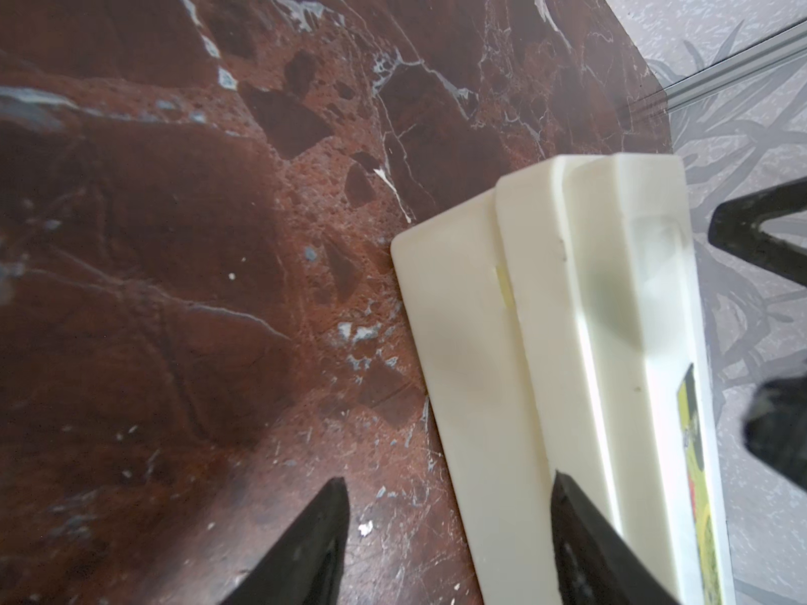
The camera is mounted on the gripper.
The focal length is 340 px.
1. Alignment to the yellow-green label at pixel (x=688, y=389), two components please: lateral and vertical.
right 8.2 cm / up 1.0 cm
2. How much farther forward along the gripper's axis is the yellow-green label at pixel (x=688, y=389) than the fingertips?
2.8 cm
